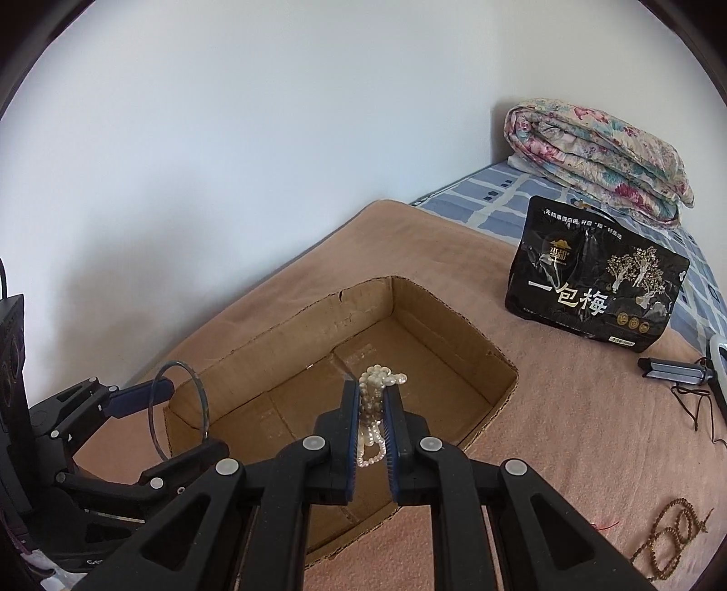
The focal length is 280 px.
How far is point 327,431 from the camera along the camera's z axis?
0.087 metres

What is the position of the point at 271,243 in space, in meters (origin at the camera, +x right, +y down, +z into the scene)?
(-0.141, -0.107, 0.392)

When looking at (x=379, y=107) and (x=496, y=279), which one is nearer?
(x=496, y=279)

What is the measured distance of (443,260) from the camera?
1.300ft

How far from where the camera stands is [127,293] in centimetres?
24.9

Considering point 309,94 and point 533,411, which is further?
point 309,94

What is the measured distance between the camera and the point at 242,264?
370 millimetres

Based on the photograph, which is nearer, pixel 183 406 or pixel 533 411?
pixel 183 406

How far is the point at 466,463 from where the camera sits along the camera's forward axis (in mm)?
67

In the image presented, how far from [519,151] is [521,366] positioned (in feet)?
2.799

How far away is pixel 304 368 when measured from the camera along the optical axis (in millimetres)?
278

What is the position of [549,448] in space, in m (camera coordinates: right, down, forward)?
(0.169, 0.123, 0.195)

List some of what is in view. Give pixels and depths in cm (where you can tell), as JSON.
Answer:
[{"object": "box", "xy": [455, 318], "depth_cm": 23.7}, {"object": "white pearl necklace", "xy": [376, 380]}, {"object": "bangle", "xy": [203, 405]}]

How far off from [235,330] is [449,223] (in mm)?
385

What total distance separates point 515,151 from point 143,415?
115.3 centimetres

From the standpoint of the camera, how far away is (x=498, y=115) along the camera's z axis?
0.734 m

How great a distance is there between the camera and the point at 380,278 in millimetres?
278

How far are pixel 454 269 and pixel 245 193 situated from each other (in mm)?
306
